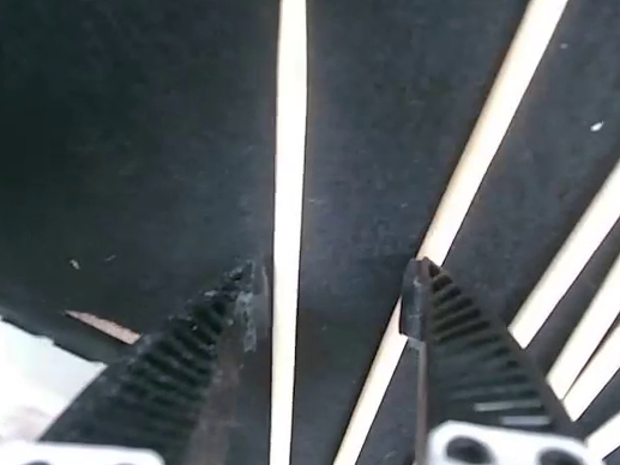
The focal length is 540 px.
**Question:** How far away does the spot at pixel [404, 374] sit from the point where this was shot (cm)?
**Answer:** 14.8 cm

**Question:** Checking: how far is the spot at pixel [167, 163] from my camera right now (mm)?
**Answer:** 117 mm

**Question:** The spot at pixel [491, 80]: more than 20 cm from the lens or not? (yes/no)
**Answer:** no

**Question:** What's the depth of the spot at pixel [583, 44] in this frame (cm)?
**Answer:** 9.9 cm

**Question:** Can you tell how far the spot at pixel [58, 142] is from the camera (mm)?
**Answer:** 115 mm

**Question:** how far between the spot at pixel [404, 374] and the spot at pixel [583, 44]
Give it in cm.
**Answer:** 9.1 cm

